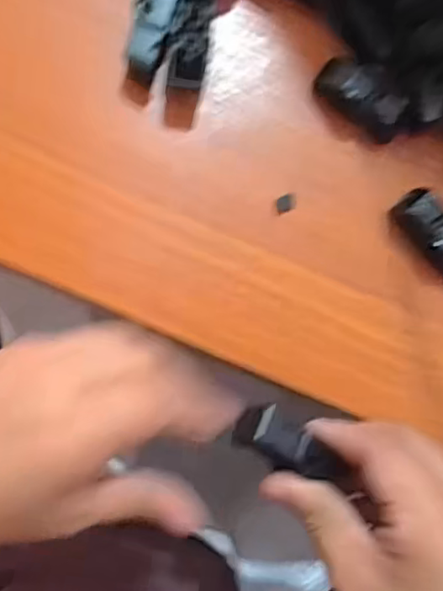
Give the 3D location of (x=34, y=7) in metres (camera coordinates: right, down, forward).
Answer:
(-0.091, -0.139, 0.302)

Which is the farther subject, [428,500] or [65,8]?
[65,8]

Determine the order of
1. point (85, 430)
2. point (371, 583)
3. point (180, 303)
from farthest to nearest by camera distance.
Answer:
1. point (180, 303)
2. point (371, 583)
3. point (85, 430)

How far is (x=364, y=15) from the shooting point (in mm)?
295

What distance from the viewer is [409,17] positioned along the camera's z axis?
0.285 meters

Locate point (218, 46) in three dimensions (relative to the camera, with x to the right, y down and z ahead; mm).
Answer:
(-3, -117, 301)

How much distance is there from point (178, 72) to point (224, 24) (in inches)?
1.61

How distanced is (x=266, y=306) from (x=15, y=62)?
16.9 centimetres

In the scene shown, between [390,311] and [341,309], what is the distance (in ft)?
0.075

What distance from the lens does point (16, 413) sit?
0.197 m

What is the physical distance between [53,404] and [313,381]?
12.9 centimetres

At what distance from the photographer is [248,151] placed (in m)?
0.295

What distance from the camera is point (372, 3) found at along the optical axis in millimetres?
293

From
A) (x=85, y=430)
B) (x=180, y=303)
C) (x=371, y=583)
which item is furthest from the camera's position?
(x=180, y=303)

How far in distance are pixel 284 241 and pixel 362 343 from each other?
6.0cm

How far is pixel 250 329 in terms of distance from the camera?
280 mm

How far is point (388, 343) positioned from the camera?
0.288 metres

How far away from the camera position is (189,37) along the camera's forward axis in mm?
281

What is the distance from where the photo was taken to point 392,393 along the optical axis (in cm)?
28.6

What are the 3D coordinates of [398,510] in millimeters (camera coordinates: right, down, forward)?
(63, 77, 215)

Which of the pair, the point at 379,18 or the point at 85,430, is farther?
the point at 379,18

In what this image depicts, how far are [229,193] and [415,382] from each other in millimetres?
125
